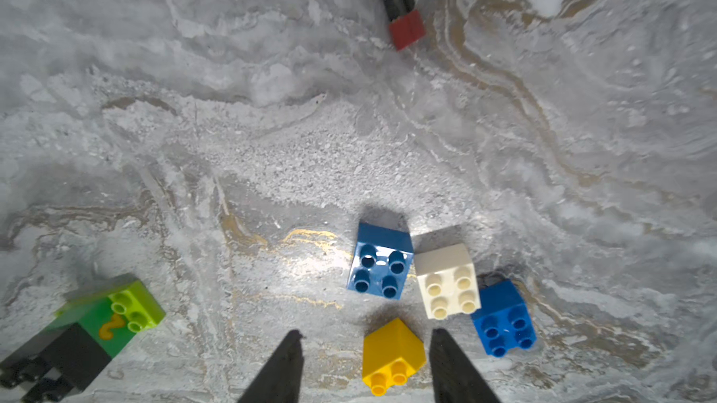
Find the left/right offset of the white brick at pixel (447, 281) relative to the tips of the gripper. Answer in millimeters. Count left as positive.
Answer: -43
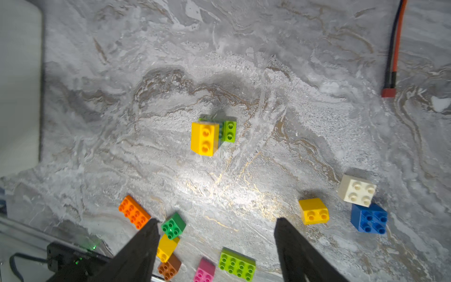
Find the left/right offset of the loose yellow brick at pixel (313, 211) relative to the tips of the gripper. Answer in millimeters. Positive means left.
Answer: -136
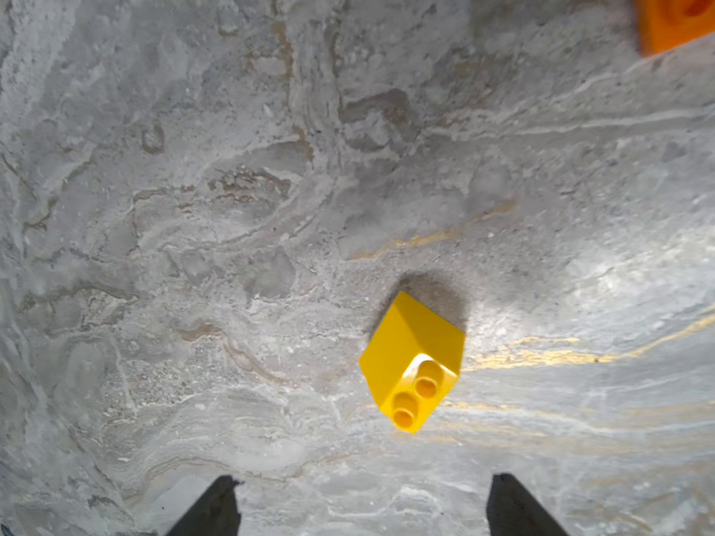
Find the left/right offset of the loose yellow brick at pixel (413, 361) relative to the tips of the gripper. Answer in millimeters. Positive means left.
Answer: -15
